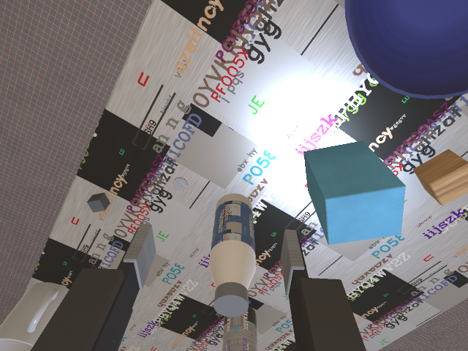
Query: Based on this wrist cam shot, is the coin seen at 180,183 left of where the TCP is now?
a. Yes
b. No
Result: a.
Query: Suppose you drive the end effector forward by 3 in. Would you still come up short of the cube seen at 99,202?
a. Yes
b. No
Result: a.
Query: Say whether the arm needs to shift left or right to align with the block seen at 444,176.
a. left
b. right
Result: b.
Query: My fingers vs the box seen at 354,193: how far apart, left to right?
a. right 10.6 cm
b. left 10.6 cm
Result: a.
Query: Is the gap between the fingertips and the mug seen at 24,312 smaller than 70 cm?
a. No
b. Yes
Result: b.
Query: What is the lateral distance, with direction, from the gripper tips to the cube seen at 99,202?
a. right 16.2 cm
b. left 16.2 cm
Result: b.
